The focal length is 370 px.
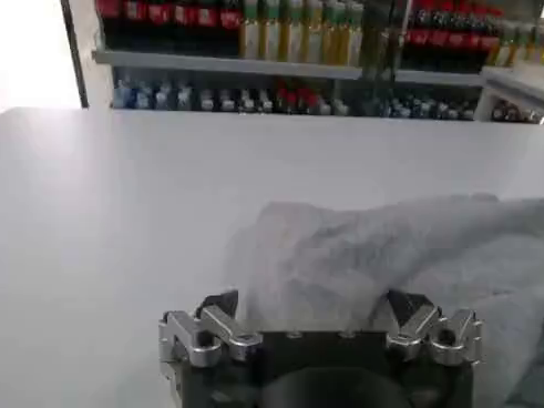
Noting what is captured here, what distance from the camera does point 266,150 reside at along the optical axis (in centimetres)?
45.6

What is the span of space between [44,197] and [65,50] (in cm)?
164.8

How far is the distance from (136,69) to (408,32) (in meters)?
1.010

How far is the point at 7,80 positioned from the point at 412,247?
2022 mm

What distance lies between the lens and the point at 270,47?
4.027ft

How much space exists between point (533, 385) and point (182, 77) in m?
1.427

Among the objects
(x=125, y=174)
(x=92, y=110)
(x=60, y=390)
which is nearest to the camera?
(x=60, y=390)

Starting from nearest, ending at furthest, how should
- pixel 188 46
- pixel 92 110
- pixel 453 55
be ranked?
1. pixel 92 110
2. pixel 188 46
3. pixel 453 55

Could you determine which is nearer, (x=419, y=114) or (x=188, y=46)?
(x=188, y=46)

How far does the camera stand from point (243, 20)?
1188mm

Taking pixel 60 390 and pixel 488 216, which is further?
pixel 488 216

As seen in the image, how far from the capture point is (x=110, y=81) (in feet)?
4.537

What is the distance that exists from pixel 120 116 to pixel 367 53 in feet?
3.360

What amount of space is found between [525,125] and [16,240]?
0.775 metres

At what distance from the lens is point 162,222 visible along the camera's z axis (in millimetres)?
314

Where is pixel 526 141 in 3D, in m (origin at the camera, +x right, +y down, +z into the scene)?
(0.419, -0.103, 0.574)

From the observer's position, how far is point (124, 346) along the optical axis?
209mm

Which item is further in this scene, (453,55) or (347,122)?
(453,55)

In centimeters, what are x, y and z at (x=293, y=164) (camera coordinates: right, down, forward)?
(2.5, -4.6, 42.9)

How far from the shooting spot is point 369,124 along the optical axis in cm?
56.9

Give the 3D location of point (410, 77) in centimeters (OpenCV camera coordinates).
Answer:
(51.4, -46.9, 132.7)

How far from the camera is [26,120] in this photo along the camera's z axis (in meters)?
0.480

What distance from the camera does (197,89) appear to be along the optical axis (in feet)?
4.589
